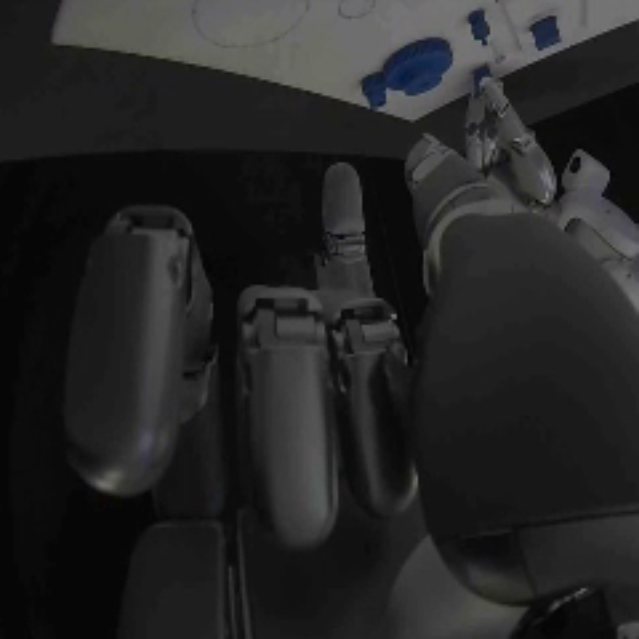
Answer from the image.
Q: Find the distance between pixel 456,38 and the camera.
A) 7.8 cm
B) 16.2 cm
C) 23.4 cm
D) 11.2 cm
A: C
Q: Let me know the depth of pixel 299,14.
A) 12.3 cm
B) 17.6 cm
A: B
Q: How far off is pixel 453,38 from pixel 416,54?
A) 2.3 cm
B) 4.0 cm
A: B
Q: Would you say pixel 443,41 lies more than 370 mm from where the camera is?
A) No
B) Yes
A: A
